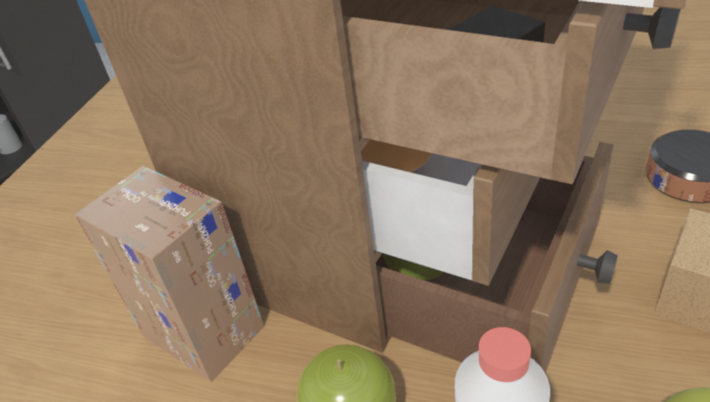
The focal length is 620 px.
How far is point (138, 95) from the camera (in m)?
0.466
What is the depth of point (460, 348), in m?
0.499
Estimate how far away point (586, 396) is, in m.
0.484
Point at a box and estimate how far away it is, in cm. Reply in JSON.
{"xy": [175, 268], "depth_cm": 45.3}
